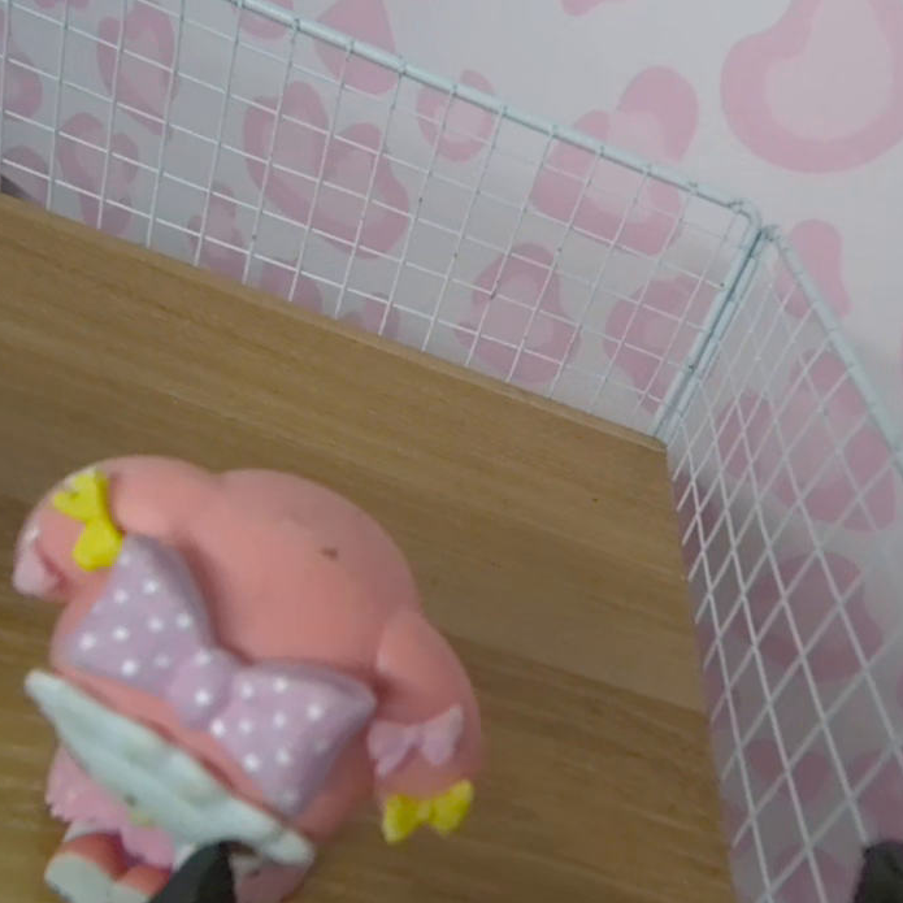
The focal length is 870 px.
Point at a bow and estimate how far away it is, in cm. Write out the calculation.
Pixel: (81, 500)
Endpoints: (73, 475), (104, 567)
Span in the image = √((104 − 73)² + (567 − 475)²) = 97 px
Physical span ≈ 1.1 cm
Distance from the camera = focal length × physical span / span in the image = 870 × 1.1 / 97 = 9.9 cm
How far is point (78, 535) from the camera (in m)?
0.103
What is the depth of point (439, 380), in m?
0.239
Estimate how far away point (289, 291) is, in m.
0.464
